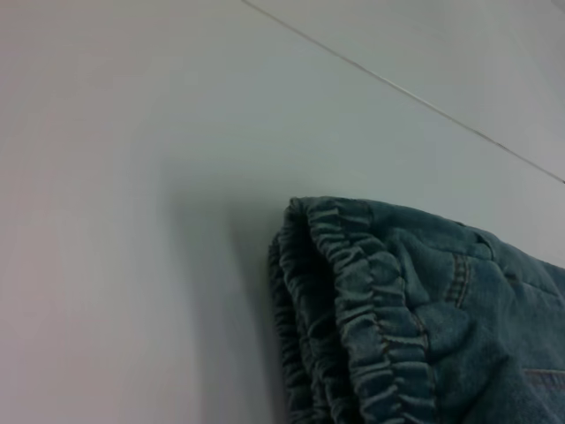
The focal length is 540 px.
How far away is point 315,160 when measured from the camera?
0.30m

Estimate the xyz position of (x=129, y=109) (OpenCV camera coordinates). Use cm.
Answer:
(-6.4, -4.6, 23.6)

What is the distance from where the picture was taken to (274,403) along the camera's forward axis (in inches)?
8.00

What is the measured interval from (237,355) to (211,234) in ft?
0.17

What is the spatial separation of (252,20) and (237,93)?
7.2 cm

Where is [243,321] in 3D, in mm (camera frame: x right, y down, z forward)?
(-13, 42, 214)

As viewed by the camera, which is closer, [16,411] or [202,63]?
[16,411]

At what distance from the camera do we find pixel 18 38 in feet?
0.72

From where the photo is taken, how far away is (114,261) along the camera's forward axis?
7.62 inches

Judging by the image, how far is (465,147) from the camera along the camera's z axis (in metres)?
0.43

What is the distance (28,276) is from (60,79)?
90 mm

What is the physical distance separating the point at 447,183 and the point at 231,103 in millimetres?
176

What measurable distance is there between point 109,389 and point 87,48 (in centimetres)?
15.0

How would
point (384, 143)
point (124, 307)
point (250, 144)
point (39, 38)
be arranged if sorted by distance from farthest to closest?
point (384, 143)
point (250, 144)
point (39, 38)
point (124, 307)

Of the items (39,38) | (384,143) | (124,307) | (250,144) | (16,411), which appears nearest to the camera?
(16,411)

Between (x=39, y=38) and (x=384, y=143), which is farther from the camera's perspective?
(x=384, y=143)

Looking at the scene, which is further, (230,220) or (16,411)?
(230,220)

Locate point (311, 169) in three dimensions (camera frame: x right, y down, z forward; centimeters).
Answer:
(1.9, -2.5, 29.3)

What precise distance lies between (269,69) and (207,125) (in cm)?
7.8

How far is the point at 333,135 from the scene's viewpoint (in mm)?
323

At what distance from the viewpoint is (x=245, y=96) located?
0.29 meters

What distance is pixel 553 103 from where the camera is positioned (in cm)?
64.7

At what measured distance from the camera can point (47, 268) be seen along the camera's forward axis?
0.18 metres
